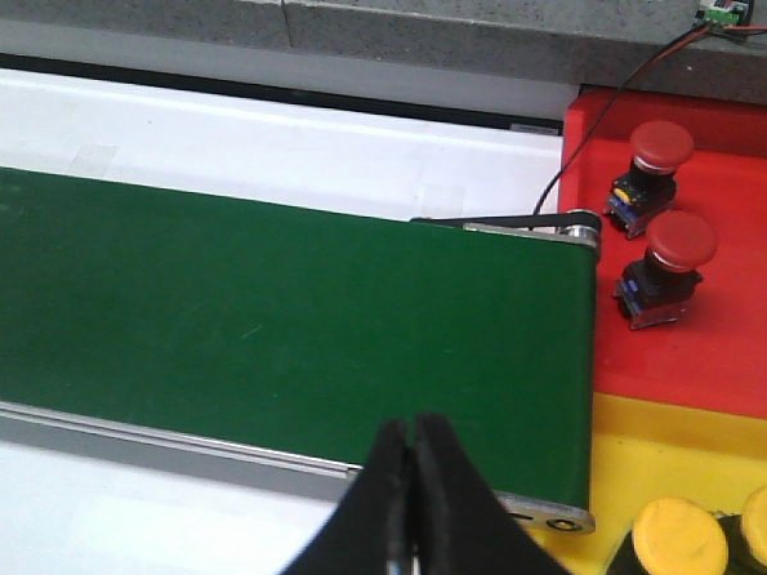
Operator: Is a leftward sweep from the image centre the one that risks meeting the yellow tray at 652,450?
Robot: No
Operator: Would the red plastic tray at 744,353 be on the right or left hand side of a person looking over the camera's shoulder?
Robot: Right
